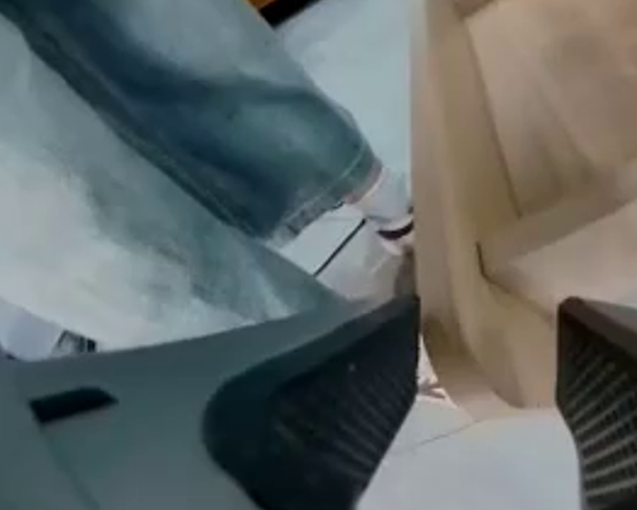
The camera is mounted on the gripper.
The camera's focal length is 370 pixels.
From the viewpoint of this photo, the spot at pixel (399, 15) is 114.9 cm away.
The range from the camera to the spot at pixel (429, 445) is 55.8 cm.
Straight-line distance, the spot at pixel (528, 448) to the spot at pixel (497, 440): 4.6 cm.
